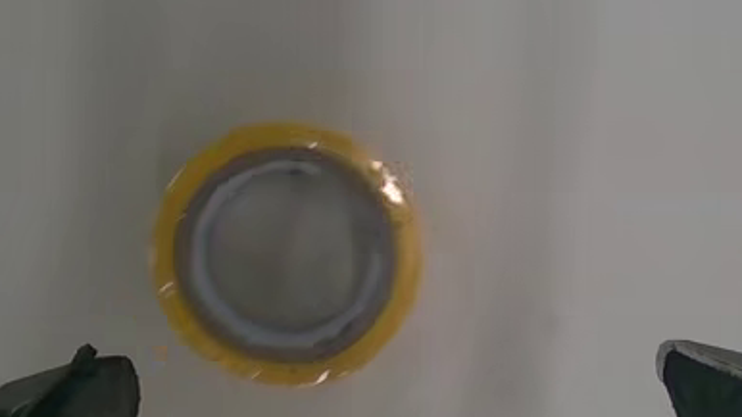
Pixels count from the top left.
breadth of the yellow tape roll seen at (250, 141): 4.7 centimetres
